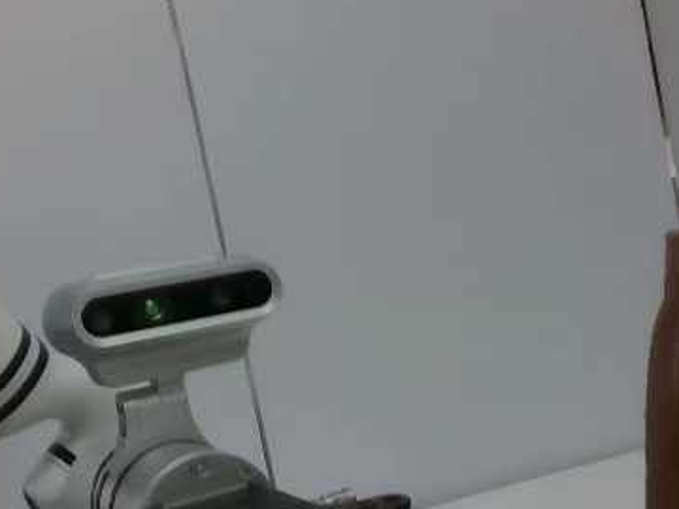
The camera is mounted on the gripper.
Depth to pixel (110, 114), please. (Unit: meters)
around 0.888 meters

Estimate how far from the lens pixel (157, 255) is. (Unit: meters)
around 0.901 meters

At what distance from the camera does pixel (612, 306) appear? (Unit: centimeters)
around 102.2 centimeters

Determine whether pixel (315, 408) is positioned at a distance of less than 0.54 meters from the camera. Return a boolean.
false

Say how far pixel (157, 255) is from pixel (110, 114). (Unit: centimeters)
around 11.4 centimeters

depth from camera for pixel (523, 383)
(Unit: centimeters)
around 99.8 centimeters

